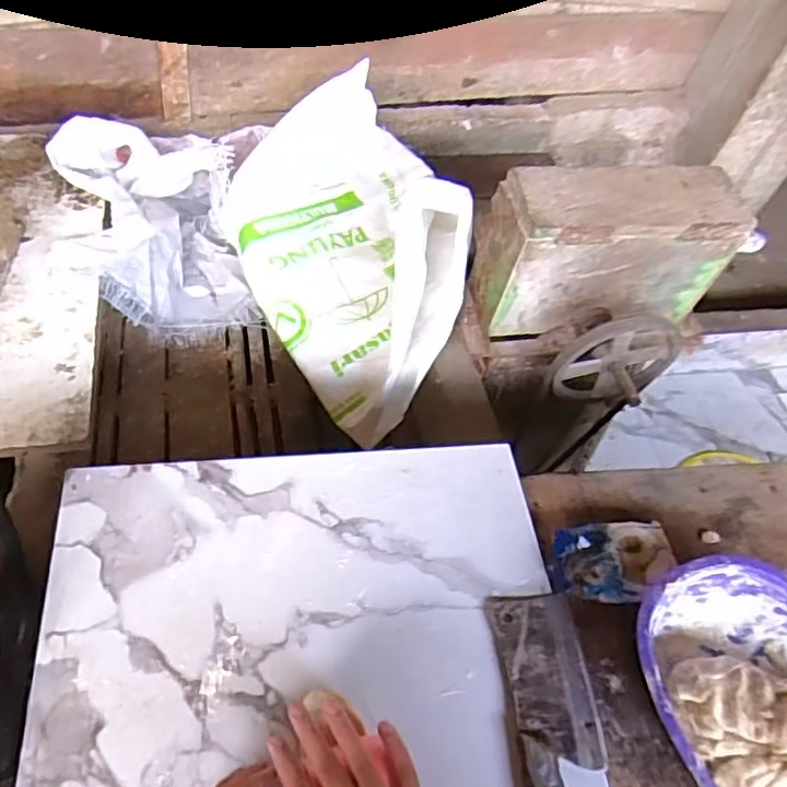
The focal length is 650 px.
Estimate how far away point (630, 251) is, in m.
0.961
